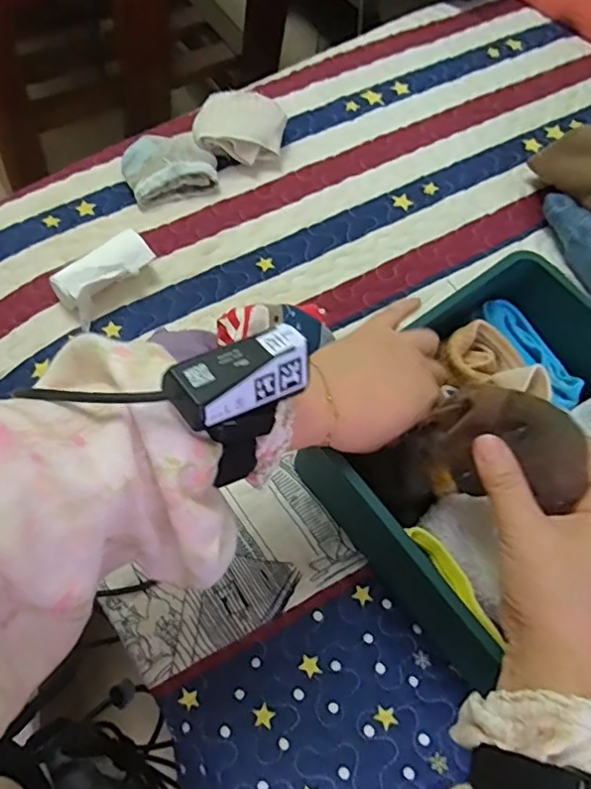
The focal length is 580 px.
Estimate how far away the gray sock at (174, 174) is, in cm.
59.1
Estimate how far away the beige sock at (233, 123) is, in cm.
60.5
